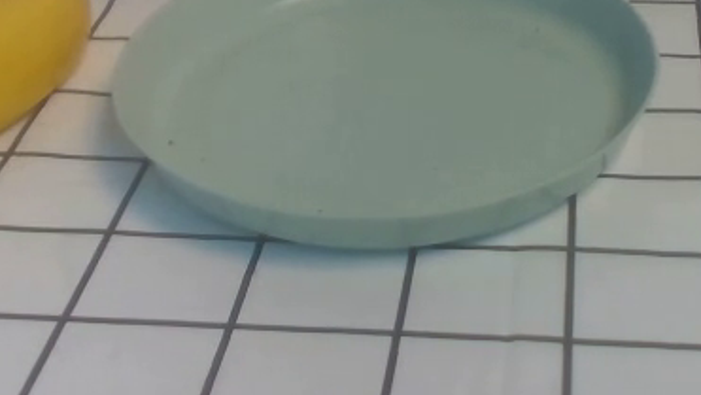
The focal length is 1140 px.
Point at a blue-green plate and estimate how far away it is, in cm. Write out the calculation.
Pixel: (380, 82)
Edges: (112, 93), (650, 93)
Span in pixels = 650 - 112 = 538 px
True span ≈ 18.7 cm
Distance = focal length * true span / span in pixels = 1140 * 18.7 / 538 = 39.6 cm
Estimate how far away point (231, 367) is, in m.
0.324
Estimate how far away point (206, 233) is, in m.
0.369
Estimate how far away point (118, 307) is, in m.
0.343
